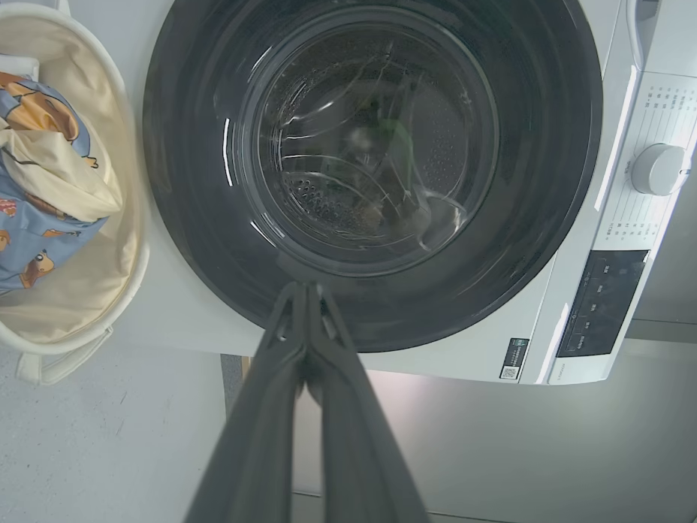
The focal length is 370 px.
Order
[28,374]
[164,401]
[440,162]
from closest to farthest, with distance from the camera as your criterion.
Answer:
1. [28,374]
2. [440,162]
3. [164,401]

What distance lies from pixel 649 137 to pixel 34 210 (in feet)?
1.946

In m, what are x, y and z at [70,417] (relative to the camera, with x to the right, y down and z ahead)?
(-0.516, 0.293, 0.638)

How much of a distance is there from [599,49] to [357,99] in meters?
0.249

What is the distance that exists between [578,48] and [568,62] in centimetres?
1.4

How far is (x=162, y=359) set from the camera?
0.970m

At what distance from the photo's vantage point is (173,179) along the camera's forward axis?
0.410 m

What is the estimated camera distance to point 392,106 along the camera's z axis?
0.429 meters

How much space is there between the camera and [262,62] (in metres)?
0.407

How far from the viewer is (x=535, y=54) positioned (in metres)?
0.364

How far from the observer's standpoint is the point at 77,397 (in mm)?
652

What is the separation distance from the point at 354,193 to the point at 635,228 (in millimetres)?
339

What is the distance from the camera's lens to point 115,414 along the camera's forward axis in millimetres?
776

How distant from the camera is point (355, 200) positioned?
18.57 inches

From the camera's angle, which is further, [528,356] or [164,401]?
[164,401]

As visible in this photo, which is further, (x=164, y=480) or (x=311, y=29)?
(x=164, y=480)

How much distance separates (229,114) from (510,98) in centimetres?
31.5

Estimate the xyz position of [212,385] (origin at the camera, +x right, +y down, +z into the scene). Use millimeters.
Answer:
(-513, 471, 1356)

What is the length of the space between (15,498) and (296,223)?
62.3 centimetres

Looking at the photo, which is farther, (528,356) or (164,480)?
(164,480)

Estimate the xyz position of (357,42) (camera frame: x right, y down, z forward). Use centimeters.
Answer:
(1.0, -24.5, 40.2)

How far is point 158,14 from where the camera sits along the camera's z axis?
14.70 inches

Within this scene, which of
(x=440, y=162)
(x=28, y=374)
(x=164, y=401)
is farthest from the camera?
(x=164, y=401)
